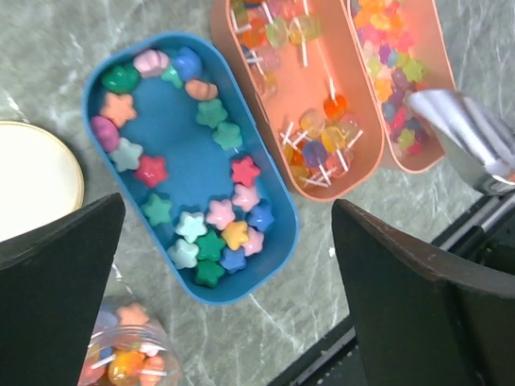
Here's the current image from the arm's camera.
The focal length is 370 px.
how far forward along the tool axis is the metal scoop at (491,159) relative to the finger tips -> Around 9.3 centimeters forward.
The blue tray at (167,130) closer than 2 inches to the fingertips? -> Nope
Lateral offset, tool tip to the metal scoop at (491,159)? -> It's 18.9 centimeters right.
